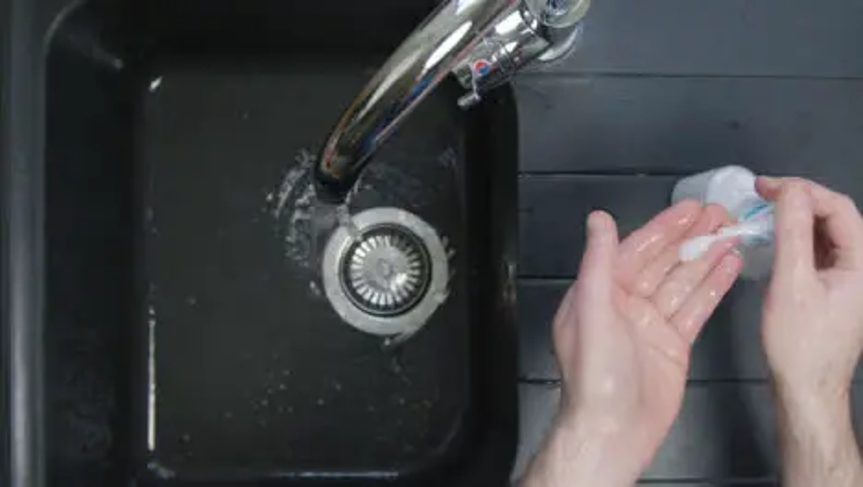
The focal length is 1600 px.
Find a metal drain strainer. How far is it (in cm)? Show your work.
Location: (386, 272)
Endpoints: (366, 211), (406, 332)
Size in the image = √((406 − 366)² + (332 − 211)²) = 127 px
Actual size ≈ 11.3 cm
Distance = focal length × actual size ÷ size in the image = 1600 × 11.3 ÷ 127 = 142.4 cm
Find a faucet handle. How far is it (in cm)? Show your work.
Location: (498, 56)
Endpoints: (460, 106), (530, 17)
Size in the image = √((530 − 460)² + (106 − 17)²) = 113 px
Actual size ≈ 7.9 cm
Distance = focal length × actual size ÷ size in the image = 1600 × 7.9 ÷ 113 = 111.9 cm
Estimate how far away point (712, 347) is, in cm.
129.6
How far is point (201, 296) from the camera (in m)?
1.40
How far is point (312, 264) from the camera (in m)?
1.40
